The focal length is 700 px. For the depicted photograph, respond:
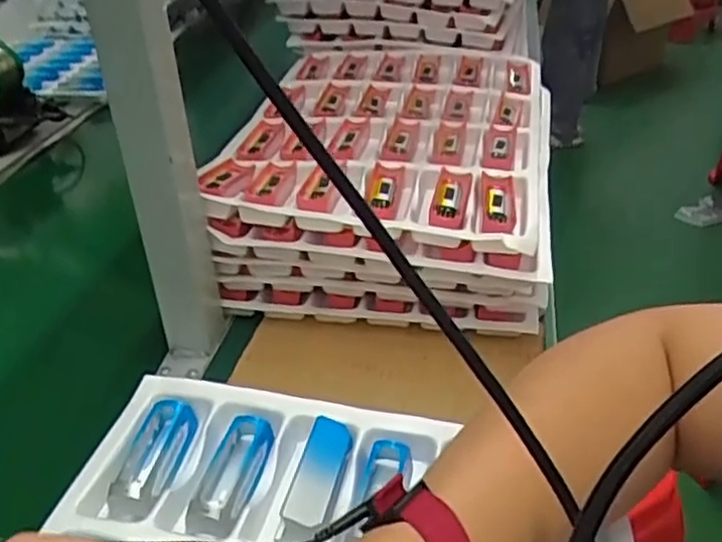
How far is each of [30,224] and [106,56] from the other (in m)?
0.789

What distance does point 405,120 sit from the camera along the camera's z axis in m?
0.755

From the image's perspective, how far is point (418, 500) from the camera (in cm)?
29.8

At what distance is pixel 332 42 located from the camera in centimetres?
98.4

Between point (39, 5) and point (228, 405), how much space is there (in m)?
1.463

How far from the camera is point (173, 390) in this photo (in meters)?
0.478

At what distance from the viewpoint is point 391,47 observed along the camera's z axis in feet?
3.206

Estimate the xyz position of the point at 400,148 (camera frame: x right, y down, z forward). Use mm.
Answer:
(40, -126, 713)

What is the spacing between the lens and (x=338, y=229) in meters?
0.582

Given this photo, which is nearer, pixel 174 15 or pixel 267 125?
pixel 267 125

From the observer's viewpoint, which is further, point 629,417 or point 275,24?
point 275,24

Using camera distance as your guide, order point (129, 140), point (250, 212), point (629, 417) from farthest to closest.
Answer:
point (250, 212) → point (129, 140) → point (629, 417)

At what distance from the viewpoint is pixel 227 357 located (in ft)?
2.236

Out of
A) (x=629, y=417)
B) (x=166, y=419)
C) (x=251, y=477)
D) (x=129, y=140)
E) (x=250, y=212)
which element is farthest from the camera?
(x=250, y=212)

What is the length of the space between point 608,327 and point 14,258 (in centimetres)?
104.7

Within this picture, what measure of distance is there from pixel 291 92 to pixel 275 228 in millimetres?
334

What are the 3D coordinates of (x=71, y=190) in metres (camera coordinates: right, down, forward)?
(-0.492, -0.136, 1.182)

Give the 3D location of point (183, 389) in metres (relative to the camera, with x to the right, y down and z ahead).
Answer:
(-0.121, 0.081, 0.476)

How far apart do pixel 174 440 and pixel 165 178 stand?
0.679 ft

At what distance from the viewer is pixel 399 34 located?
38.54 inches

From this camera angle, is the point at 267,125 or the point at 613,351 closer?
the point at 613,351

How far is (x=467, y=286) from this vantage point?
0.594m

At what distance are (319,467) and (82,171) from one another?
0.908 meters
